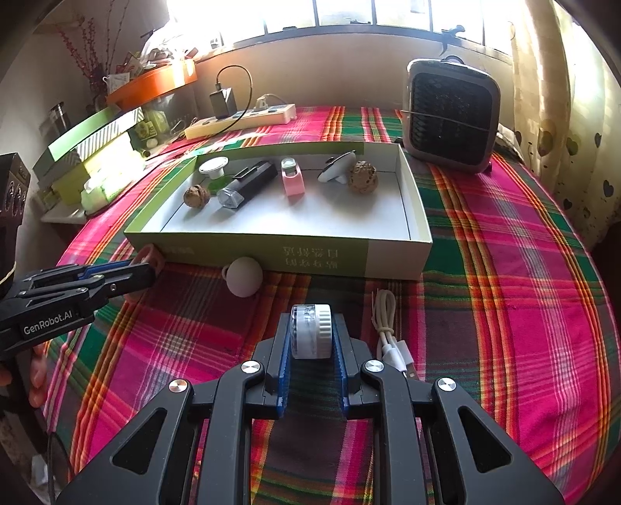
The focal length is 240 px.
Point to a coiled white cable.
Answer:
[388,330]

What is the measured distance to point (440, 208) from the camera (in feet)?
0.645

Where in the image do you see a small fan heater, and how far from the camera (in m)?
(449, 117), 0.195 m

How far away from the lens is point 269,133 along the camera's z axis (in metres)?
0.371

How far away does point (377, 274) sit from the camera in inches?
5.83

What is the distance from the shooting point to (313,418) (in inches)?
4.04

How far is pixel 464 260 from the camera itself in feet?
0.508

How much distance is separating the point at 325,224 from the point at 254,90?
0.576m

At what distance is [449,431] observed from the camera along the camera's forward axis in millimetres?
45

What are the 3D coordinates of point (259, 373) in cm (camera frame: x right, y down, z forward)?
(-1.8, 4.0, 7.7)

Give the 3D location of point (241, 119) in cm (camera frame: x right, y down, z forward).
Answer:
(-13.6, -28.5, 41.2)

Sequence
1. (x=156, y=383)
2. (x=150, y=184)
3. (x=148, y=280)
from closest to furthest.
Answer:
(x=156, y=383)
(x=148, y=280)
(x=150, y=184)

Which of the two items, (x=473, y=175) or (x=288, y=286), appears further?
(x=473, y=175)

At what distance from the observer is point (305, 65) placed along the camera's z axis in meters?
0.456

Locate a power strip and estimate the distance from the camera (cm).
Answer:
(243, 122), 41.5 cm

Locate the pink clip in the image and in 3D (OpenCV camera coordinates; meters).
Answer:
(150,255), at (-0.124, -0.004, 0.157)

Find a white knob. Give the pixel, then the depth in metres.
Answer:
(243, 276), 0.143 metres

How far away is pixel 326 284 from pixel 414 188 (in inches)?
3.80

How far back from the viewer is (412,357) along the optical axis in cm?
11.7

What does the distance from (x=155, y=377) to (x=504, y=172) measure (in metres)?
0.455

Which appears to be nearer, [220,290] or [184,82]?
[220,290]

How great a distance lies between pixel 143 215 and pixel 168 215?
37mm
